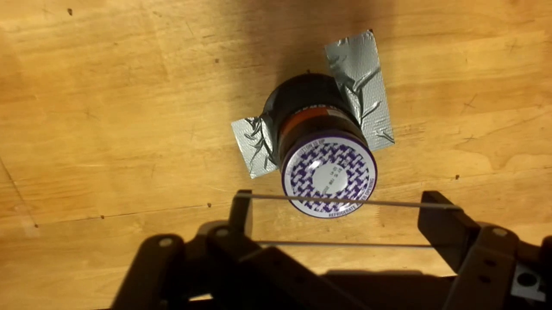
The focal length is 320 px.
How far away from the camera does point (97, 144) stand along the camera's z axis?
35.4cm

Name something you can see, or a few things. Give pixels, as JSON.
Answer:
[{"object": "rubber band", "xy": [396, 203]}]

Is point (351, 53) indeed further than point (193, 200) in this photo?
No

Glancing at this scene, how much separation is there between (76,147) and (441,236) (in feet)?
1.216

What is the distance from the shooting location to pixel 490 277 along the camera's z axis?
0.083 metres

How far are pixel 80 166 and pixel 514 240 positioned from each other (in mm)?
400

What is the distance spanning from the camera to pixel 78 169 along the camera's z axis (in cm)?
36.5

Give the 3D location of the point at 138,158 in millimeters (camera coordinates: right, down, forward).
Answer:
(-158, 2, 360)

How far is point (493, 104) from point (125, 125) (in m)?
0.395

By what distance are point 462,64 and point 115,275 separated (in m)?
0.489

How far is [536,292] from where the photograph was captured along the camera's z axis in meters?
0.107

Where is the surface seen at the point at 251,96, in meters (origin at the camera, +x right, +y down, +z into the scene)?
(-0.028, -0.064, 0.332)

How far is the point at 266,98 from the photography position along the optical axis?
13.13 inches

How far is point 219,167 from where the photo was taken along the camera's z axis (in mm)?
364

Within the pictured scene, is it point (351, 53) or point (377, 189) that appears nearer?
point (351, 53)

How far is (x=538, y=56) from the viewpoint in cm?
31.6

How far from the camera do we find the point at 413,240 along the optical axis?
0.405 meters
